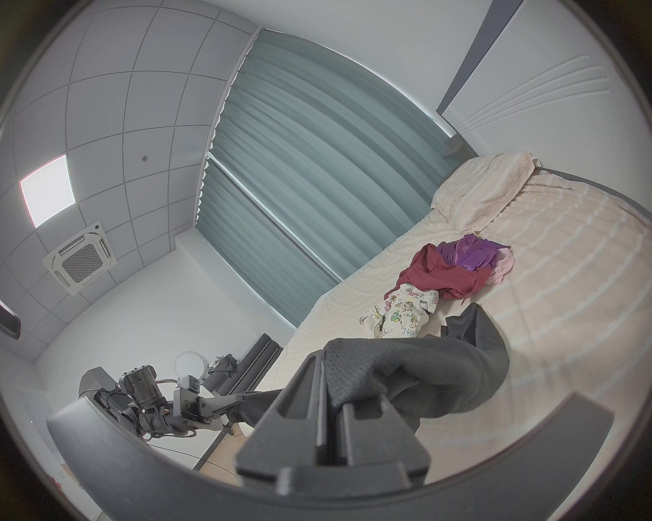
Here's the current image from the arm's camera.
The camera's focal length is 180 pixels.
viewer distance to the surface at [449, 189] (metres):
0.81
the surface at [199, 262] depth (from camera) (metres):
2.71
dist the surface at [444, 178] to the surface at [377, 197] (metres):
0.62
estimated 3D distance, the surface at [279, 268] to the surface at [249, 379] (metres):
1.71
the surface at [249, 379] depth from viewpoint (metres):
2.13
